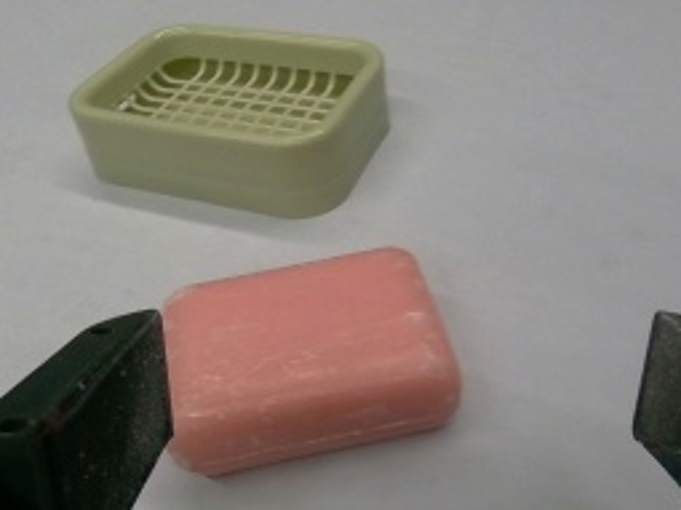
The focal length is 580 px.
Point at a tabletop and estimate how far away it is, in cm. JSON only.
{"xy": [618, 172], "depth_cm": 23.1}
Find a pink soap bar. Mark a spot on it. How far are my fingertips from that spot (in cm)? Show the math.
Where the fingertips would meet: pixel (400, 353), depth ≈ 11.2 cm
Pink soap bar: pixel (313, 359), depth ≈ 14.8 cm
Ahead = object depth - fingertip depth = 14.8 - 11.2 = 3.6 cm
Right of the fingertips ≈ -1.9 cm
Down from the fingertips ≈ 0.3 cm
Total distance = √(ahead² + right² + down²) = √(3.6² + (-1.9)² + 0.3²) = 4.1 cm
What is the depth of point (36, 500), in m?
0.063
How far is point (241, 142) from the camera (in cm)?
21.1
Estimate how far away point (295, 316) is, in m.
0.157
